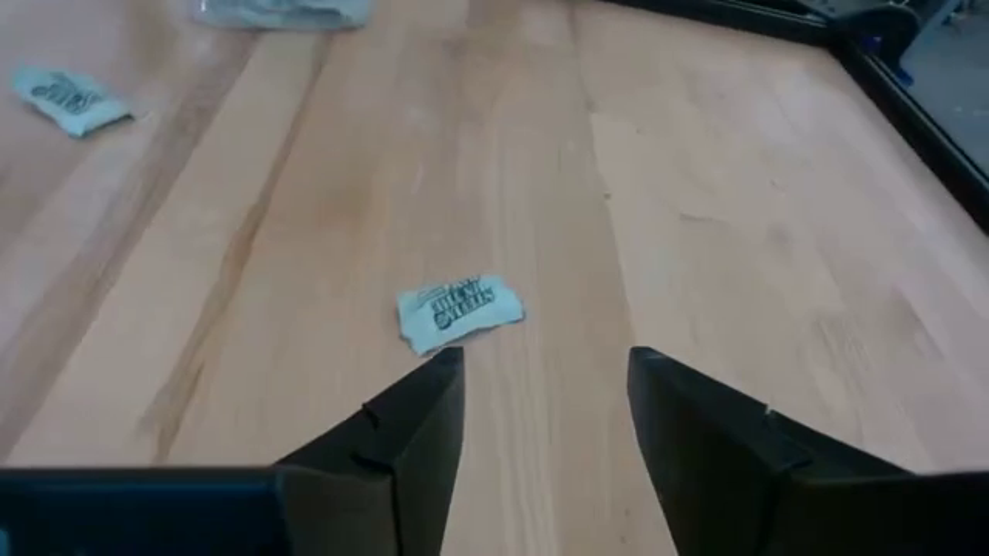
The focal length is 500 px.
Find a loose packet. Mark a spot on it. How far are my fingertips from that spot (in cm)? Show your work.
Where the fingertips would meet: pixel (545, 366), depth ≈ 10.9 cm
Loose packet: pixel (461, 309), depth ≈ 22.6 cm
Forward = object depth - fingertip depth = 22.6 - 10.9 = 11.7 cm
Right of the fingertips ≈ -2.7 cm
Down from the fingertips ≈ -0.6 cm
Distance = sqrt(forward^2 + right^2 + down^2) = sqrt(11.7^2 + (-2.7)^2 + (-0.6)^2) = 12.0 cm
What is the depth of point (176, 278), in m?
0.22
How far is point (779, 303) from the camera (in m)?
0.28
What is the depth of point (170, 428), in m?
0.18
